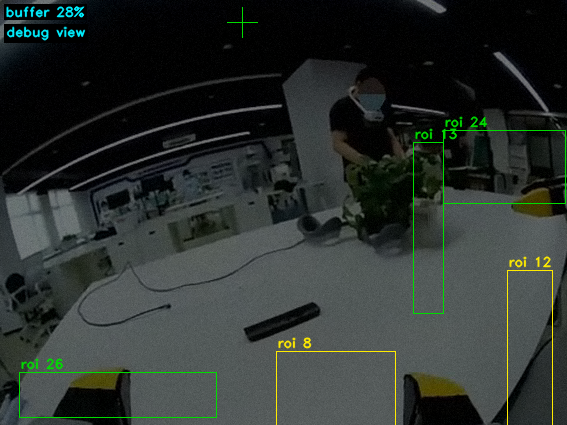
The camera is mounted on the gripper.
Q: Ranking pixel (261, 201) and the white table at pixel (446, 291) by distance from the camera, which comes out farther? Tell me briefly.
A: Pixel (261, 201).
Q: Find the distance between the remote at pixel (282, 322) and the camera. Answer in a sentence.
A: I'd say 42 cm.
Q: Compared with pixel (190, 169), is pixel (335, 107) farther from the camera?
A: no
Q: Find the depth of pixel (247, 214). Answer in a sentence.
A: I'd estimate 282 cm.
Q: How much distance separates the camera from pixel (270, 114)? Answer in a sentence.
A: That's 453 cm.
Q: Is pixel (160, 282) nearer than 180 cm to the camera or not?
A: yes
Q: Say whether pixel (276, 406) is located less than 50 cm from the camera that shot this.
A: yes
